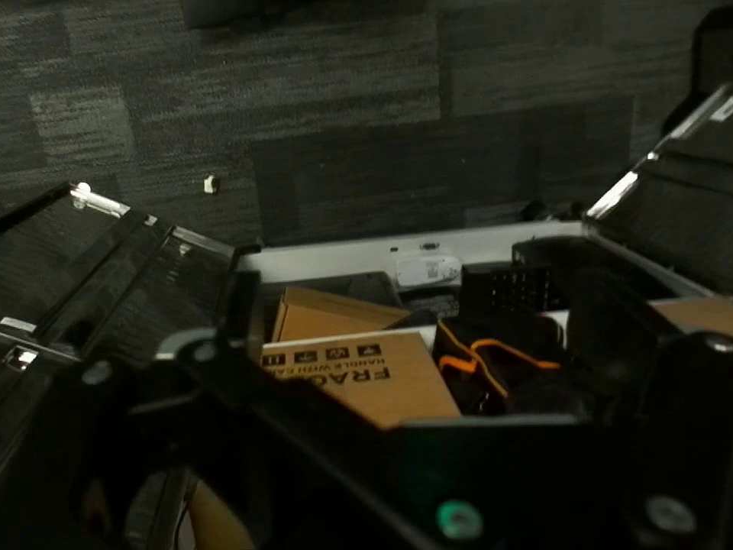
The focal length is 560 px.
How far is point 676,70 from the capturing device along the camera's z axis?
4.768ft

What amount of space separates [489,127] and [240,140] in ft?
2.10

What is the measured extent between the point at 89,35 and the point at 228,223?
0.56 metres

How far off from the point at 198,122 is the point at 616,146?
108.6 cm

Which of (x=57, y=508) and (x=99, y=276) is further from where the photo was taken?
(x=99, y=276)

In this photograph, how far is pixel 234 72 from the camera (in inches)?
52.99

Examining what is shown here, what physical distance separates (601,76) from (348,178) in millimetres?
682

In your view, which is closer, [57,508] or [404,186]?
[57,508]

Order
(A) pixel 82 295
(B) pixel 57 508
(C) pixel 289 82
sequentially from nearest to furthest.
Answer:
1. (B) pixel 57 508
2. (A) pixel 82 295
3. (C) pixel 289 82

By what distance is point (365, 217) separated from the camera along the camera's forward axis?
4.910 ft

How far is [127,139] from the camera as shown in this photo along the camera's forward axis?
1.37 metres

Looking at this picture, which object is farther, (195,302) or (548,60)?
(548,60)

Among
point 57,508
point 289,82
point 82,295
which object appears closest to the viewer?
point 57,508

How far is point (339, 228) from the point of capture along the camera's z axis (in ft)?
4.92

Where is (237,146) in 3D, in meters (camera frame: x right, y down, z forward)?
(-0.332, -0.329, 1.404)

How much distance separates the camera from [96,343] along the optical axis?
687 millimetres

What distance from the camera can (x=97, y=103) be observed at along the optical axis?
4.401 ft

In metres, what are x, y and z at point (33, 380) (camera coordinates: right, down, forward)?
(-0.356, 0.113, 0.575)

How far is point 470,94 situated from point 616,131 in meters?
0.40

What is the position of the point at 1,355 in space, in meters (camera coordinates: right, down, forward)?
(-0.397, 0.088, 0.584)

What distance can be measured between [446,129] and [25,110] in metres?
1.06

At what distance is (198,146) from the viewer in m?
1.40

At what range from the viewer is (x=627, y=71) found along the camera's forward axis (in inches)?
56.71
